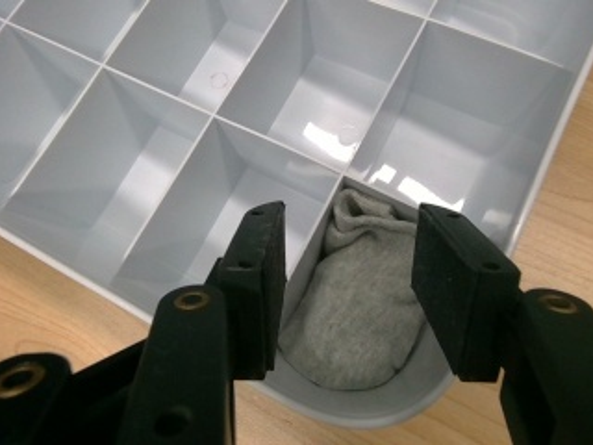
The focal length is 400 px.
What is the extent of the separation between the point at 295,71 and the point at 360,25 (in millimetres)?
45

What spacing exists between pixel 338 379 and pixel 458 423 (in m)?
0.069

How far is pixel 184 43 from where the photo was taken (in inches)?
8.90

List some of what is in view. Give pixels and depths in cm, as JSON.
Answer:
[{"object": "rolled grey sock", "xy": [356, 314], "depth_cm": 15.8}]

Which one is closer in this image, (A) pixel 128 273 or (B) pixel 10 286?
(A) pixel 128 273

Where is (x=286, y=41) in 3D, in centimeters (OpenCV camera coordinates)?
(-0.5, -8.9, 19.7)

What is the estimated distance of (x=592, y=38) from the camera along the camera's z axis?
0.139 meters

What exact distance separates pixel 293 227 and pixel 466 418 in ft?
0.397

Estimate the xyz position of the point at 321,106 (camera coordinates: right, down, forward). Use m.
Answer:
(0.014, -0.065, 0.225)

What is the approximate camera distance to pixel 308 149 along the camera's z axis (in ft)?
0.721

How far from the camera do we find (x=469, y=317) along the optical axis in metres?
0.071

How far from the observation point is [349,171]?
0.540 feet

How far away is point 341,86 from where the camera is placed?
22.6 centimetres

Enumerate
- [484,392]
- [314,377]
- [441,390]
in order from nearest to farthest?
1. [441,390]
2. [314,377]
3. [484,392]

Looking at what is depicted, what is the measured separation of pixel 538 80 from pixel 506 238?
0.278ft

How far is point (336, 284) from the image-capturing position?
164mm

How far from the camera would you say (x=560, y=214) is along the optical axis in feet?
0.631

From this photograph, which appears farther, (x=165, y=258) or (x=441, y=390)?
(x=165, y=258)
